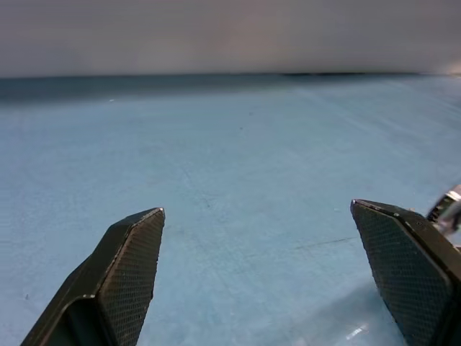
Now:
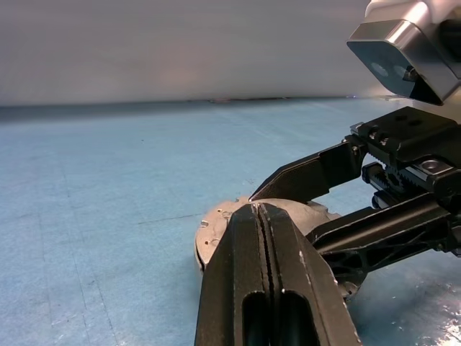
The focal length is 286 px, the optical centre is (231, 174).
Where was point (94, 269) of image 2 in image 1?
[286, 310]
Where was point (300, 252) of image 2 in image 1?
on the gripper
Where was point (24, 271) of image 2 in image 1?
[218, 310]
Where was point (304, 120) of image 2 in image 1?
[391, 107]
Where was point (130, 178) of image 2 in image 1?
[258, 183]
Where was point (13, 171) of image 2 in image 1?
[135, 167]
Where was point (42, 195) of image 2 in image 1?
[182, 204]
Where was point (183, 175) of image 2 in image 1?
[308, 181]
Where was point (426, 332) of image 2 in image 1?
out of view
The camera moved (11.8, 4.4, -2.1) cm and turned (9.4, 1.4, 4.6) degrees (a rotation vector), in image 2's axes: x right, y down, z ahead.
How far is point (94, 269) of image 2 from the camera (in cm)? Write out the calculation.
Match in image 1: (286, 310)
Lens distortion: small
Without the rotation = (286, 310) rotated by (-9.4, -1.4, -4.6) degrees = (298, 367)
Shift in x = 298 - 94 = 204 px
Pixels from centre = 298 - 231 = 67 px
Depth = (focal length * move right - pixels from centre * move ahead) / shift = (286 * 11.8 - 67 * (-2.1)) / 204 = (3374.8 - (-140.7)) / 204 = 3515.5 / 204 = 17.2 cm
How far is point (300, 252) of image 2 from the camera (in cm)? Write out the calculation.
Match in image 1: it moves with the camera, so can't triangulate
Depth by eye: about 7.0 cm
